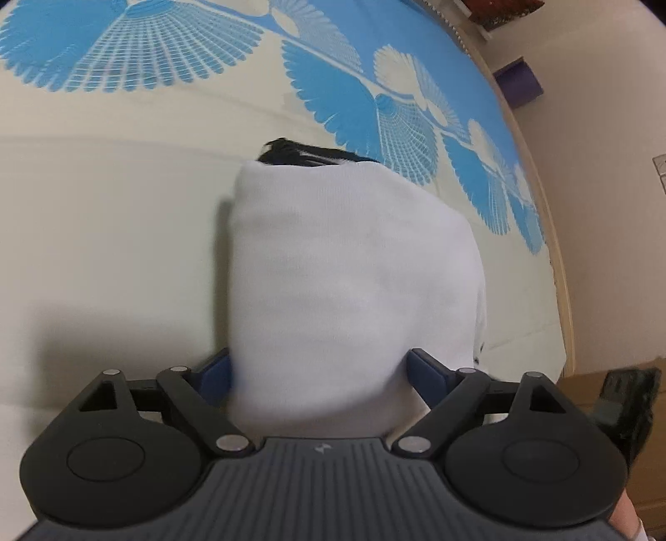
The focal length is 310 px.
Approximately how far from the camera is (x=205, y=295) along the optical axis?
0.507 feet

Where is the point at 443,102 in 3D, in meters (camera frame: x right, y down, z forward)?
(0.221, -0.333, 0.488)

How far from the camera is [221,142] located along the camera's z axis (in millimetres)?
181

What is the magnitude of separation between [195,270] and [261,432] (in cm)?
8.8

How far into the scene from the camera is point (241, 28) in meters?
0.223

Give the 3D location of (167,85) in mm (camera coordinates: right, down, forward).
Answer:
(-114, -139, 169)

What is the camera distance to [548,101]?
992 mm

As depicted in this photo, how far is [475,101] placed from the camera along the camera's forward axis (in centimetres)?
67.0

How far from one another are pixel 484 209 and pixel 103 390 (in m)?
0.539

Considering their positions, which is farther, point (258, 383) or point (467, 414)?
point (258, 383)

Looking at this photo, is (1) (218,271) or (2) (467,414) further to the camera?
(1) (218,271)

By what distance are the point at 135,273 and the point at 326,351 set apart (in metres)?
0.100

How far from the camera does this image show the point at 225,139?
0.184 meters

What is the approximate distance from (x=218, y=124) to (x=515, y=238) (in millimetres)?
601

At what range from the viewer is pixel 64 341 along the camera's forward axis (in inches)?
4.02

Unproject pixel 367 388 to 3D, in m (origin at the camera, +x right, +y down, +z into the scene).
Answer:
(0.019, 0.050, 0.135)

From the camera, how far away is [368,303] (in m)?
0.140

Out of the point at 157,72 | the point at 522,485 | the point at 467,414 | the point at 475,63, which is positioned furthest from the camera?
the point at 475,63

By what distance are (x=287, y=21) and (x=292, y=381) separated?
0.378m

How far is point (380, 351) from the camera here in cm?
13.9

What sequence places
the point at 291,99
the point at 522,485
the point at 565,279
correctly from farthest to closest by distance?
the point at 565,279
the point at 291,99
the point at 522,485

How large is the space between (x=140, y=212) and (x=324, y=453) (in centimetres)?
14.7
